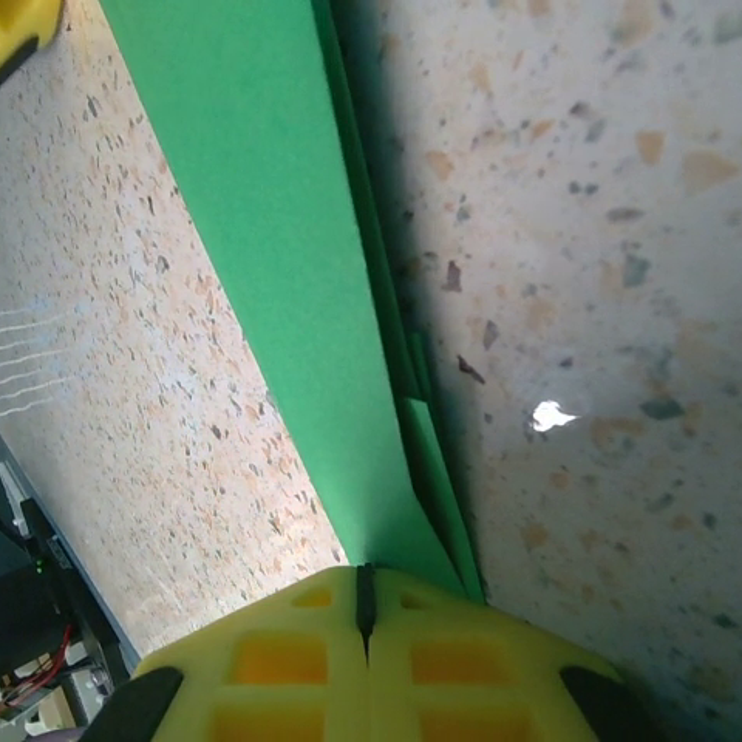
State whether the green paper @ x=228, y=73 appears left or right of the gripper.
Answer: Left
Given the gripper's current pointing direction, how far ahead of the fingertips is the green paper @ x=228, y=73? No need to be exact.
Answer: 19 millimeters
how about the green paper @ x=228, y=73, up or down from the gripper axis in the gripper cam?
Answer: Up
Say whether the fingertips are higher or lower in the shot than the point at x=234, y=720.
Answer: Higher
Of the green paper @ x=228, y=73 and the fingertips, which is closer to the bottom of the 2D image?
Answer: The fingertips
